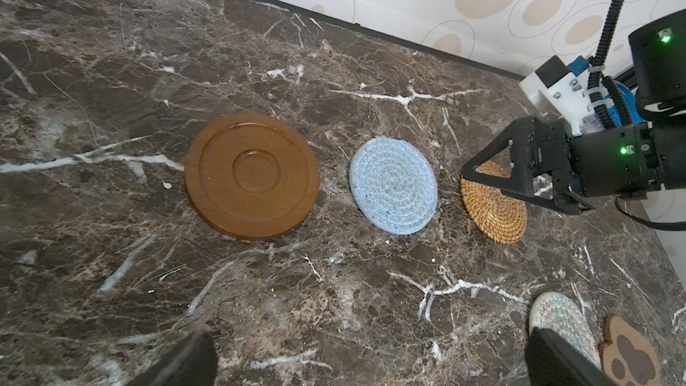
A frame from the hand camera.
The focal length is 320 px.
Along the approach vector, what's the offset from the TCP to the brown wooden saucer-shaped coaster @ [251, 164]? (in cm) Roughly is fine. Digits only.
18
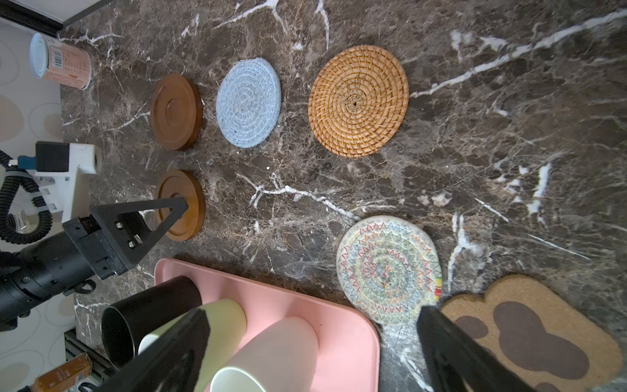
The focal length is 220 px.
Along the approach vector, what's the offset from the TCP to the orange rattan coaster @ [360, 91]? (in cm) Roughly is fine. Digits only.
19
